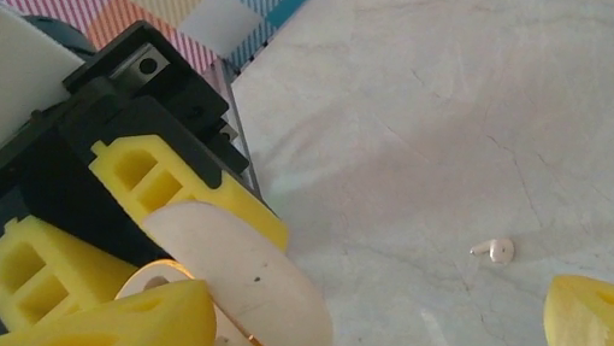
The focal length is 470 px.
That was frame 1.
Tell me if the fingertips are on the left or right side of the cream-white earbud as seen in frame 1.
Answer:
Left
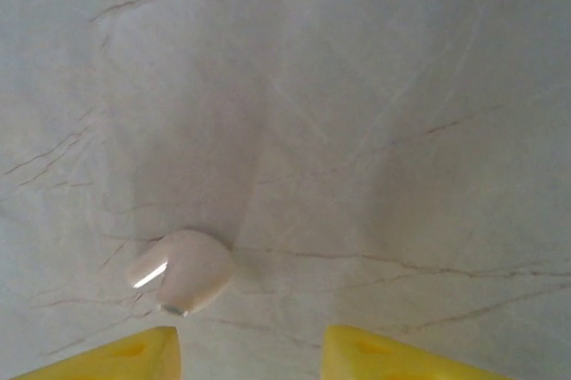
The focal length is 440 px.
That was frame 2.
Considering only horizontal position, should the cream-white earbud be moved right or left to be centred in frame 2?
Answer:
Right
